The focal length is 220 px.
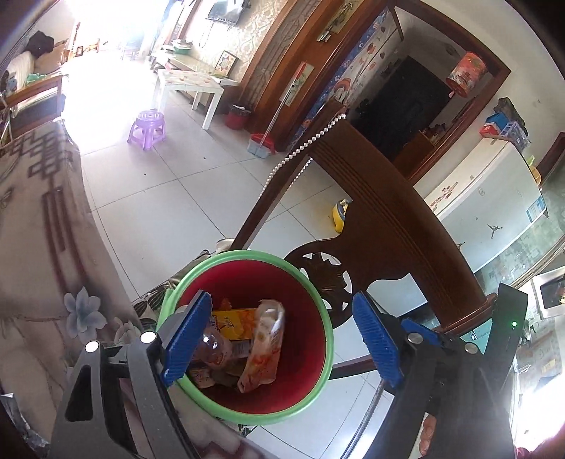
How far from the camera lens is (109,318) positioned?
16.3 centimetres

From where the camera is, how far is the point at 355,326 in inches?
50.77

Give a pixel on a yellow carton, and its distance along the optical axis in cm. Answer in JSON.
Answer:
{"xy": [233, 323], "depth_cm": 36.0}

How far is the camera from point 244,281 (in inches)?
14.11

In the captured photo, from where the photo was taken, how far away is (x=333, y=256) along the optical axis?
1.151ft

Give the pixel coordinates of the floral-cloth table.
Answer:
(46, 247)

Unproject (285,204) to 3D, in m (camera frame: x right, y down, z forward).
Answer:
(0.023, -0.255, 1.673)

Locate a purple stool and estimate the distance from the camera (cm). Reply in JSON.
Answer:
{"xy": [147, 128], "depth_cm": 121.6}

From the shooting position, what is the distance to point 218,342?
0.268m

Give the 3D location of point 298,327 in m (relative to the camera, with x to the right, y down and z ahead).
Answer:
(0.029, 0.162, 0.368)

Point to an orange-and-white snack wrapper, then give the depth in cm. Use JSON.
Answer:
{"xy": [263, 348], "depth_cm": 29.7}

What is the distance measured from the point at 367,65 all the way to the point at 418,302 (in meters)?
2.523

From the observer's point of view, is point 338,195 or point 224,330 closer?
point 224,330

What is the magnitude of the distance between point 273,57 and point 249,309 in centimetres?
226.9

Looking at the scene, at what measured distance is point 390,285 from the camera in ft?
4.619

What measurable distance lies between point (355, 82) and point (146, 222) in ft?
8.427

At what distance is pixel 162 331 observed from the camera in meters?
0.072

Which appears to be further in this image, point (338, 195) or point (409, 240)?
point (338, 195)

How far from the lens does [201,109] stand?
1991 mm

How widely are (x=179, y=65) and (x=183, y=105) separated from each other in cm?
73.0

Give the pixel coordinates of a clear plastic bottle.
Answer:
(212,348)

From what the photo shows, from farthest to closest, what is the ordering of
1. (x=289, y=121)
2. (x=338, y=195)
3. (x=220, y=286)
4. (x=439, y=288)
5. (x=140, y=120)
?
(x=338, y=195)
(x=289, y=121)
(x=140, y=120)
(x=220, y=286)
(x=439, y=288)
